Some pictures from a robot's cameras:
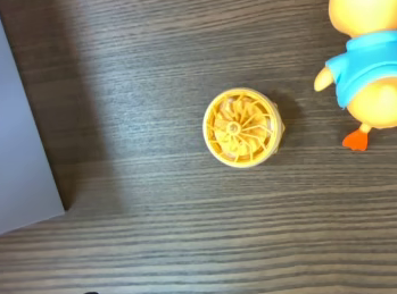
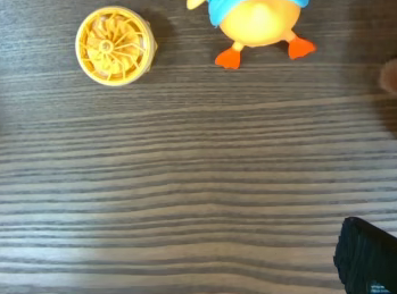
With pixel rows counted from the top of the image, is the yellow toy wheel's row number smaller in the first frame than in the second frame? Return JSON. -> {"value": "no"}
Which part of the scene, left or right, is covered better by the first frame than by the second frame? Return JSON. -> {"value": "left"}
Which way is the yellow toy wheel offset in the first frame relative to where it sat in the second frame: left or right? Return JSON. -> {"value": "right"}
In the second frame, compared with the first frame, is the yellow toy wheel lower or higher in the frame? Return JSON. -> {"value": "higher"}
